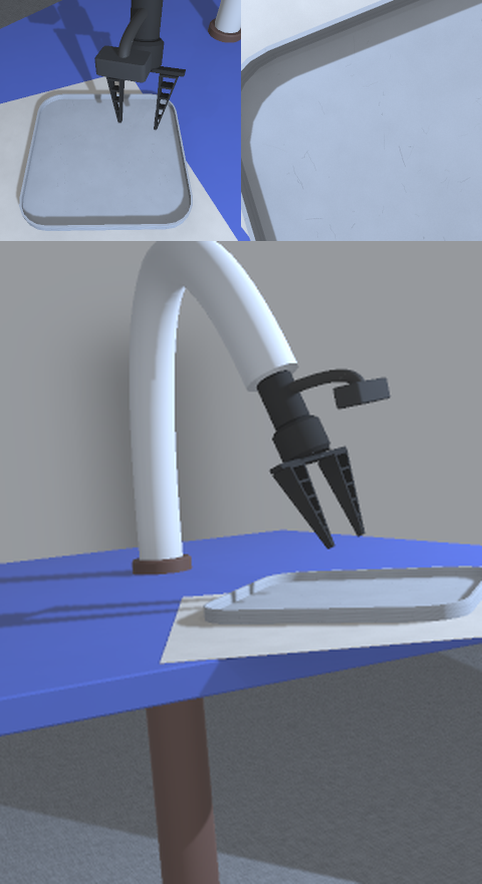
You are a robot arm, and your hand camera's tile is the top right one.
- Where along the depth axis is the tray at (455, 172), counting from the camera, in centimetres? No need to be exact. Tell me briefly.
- From where the picture was taken, the tray at (455, 172) is about 19 cm away.
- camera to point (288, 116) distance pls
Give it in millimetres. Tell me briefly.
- Point (288, 116) lies at roughly 220 mm from the camera.
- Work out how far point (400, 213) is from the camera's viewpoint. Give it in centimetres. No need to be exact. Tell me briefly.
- The depth of point (400, 213) is 19 cm.
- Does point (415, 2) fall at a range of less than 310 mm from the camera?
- Yes
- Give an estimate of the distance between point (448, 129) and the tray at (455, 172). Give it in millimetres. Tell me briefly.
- The segment joining point (448, 129) and the tray at (455, 172) has a length of 27 mm.
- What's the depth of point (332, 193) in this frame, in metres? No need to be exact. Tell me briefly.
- Measured from the camera, point (332, 193) is 0.20 m away.
